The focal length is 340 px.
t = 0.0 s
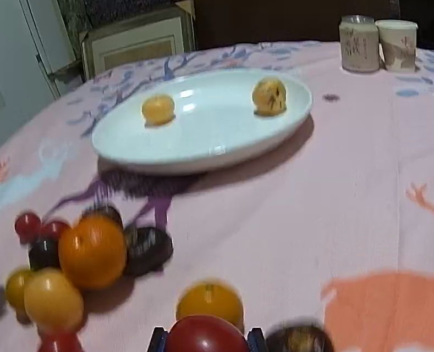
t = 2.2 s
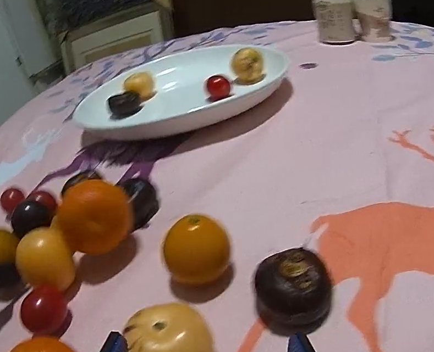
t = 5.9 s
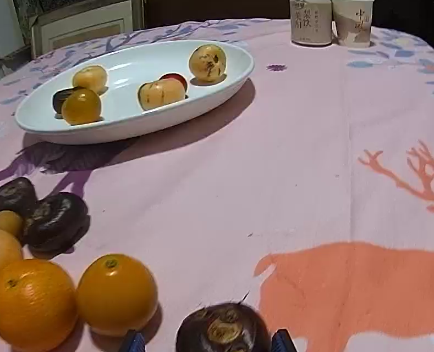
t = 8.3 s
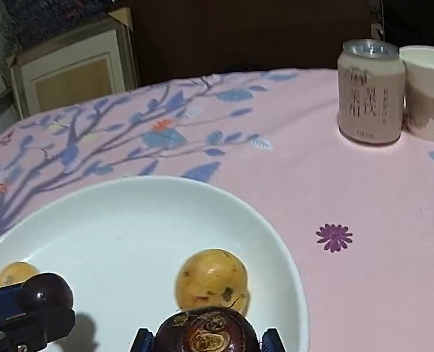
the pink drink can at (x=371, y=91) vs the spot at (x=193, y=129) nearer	The pink drink can at (x=371, y=91)
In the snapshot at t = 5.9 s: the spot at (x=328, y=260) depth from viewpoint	6.5 inches
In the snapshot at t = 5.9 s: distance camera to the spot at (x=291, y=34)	20.3 inches
